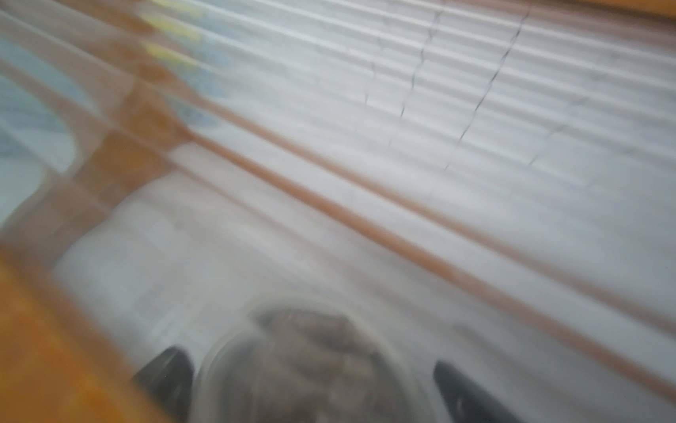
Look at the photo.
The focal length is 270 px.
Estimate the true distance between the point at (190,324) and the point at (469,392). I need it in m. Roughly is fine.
0.16 metres.

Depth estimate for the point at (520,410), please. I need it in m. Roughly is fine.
0.16 metres.

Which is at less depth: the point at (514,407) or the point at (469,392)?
The point at (469,392).

